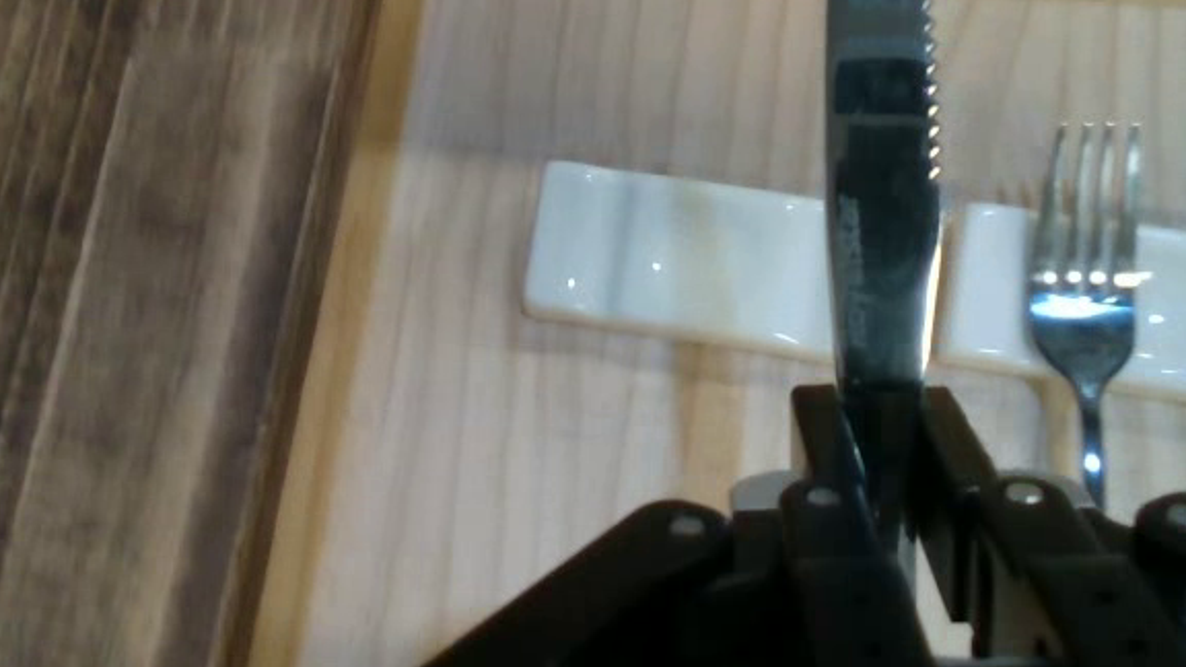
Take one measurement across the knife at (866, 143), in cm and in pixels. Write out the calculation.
Real size: about 1.4 cm
Opposite edges: (826, 143), (935, 143)
Size in the image = 935 - 826 = 109 px
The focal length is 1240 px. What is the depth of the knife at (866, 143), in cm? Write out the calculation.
Depth = focal length * real size / size in the image = 1240 * 1.4 / 109 = 15.9 cm
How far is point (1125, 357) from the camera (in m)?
0.325
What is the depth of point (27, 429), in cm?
26.2
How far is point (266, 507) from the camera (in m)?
0.260
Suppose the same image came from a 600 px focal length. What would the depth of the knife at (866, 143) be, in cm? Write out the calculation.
Depth = focal length * real size / size in the image = 600 * 1.4 / 109 = 7.7 cm
